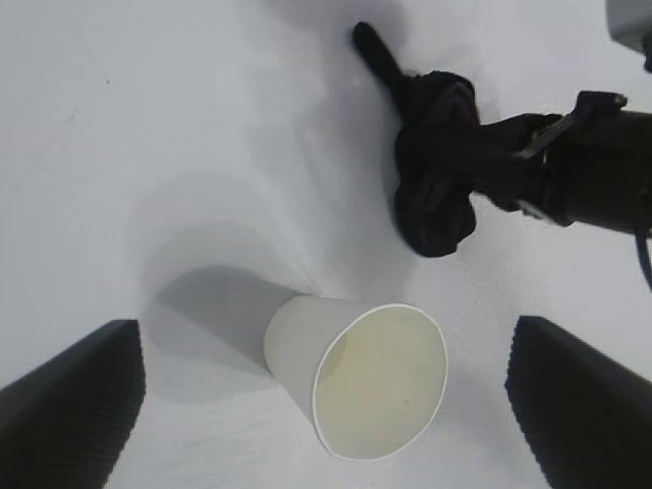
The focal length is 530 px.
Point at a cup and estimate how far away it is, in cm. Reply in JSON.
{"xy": [363, 369], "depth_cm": 27.9}
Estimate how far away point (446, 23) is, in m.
0.330
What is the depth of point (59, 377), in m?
0.091
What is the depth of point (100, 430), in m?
0.102
